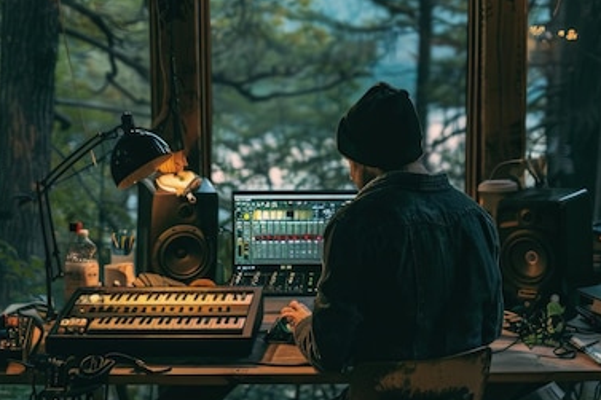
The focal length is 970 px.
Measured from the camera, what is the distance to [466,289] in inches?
105

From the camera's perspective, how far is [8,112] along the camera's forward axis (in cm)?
485

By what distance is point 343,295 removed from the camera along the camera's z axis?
8.46ft

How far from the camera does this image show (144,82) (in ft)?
21.9

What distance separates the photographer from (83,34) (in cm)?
593

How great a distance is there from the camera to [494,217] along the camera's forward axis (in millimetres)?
3499

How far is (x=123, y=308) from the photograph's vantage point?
3201 mm

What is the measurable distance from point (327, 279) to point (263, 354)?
23.3 inches

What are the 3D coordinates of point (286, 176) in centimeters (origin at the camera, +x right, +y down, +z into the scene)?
(-11, -18, 744)

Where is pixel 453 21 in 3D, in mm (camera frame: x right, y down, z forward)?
(1089, -1272, 6855)

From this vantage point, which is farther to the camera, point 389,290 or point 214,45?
point 214,45

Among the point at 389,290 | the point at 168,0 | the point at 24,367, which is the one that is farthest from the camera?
the point at 168,0

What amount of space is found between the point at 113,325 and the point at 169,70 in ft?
3.57

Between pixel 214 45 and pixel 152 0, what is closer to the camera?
pixel 152 0

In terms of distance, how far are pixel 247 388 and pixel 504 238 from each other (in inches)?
128

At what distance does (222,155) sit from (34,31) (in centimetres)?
297

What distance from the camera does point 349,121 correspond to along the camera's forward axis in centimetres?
271

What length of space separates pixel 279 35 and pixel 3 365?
495 cm

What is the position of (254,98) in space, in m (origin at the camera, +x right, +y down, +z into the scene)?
(-0.34, -0.76, 7.29)

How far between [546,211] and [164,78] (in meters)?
1.51

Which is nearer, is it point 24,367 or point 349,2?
point 24,367

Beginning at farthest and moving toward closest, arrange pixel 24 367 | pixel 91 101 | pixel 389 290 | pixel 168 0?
pixel 91 101 → pixel 168 0 → pixel 24 367 → pixel 389 290

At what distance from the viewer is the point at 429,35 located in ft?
22.8
